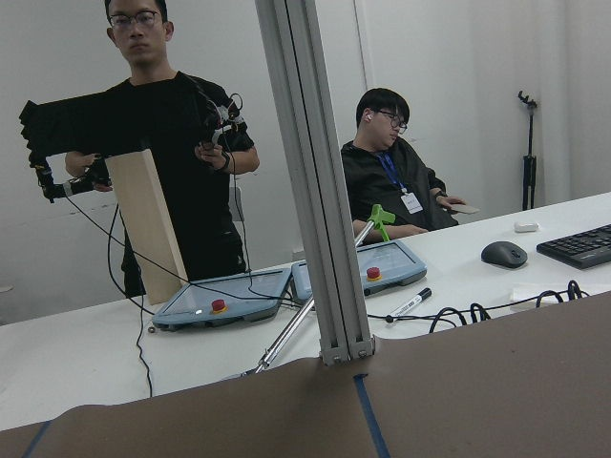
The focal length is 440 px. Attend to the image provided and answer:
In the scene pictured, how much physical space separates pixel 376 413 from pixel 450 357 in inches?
5.06

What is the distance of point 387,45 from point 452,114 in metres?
0.52

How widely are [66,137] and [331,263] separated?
2.751 feet

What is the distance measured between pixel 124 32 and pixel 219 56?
102.1cm

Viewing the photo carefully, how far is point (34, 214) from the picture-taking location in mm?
2290

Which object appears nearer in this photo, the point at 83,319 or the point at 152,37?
the point at 83,319

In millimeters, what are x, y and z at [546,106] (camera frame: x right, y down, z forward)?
(1204, -627, 2218)

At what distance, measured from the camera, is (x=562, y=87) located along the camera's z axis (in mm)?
2144

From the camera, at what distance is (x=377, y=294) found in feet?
3.20

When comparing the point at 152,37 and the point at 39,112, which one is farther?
the point at 152,37

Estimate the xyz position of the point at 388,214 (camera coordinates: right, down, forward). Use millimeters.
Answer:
(237, -50, 1282)

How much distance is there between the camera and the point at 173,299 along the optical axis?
111.1 cm

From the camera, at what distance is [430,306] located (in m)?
0.88

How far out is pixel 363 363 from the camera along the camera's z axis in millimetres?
560

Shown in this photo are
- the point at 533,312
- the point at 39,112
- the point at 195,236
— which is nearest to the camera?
the point at 533,312

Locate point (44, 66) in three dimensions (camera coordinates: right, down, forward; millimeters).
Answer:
(-1251, -792, 2115)

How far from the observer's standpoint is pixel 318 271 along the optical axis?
0.54 meters

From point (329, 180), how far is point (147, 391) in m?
0.55

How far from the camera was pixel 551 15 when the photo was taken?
208.1 cm

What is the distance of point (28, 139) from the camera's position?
41.23 inches

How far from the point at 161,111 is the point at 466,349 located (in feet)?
2.85

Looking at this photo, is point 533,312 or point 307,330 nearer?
point 533,312

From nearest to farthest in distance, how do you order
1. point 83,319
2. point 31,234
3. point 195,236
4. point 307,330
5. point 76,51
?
point 307,330, point 83,319, point 195,236, point 76,51, point 31,234
